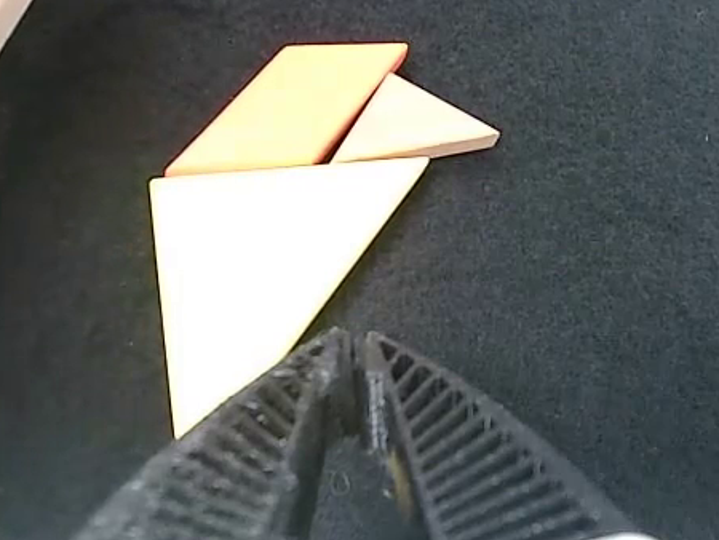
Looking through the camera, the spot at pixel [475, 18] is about 209 millimeters away.
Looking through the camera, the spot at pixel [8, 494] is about 151 millimeters away.
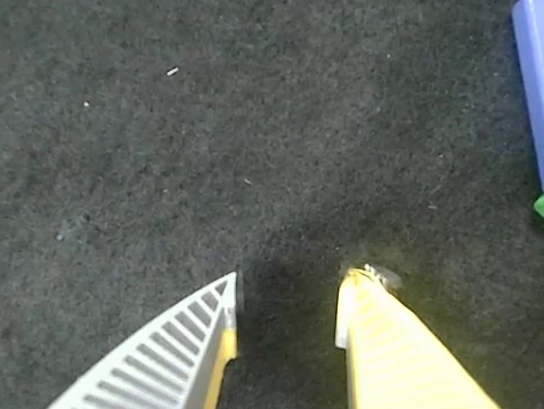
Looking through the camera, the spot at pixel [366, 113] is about 132 millimeters away.
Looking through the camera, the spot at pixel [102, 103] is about 135 millimeters away.
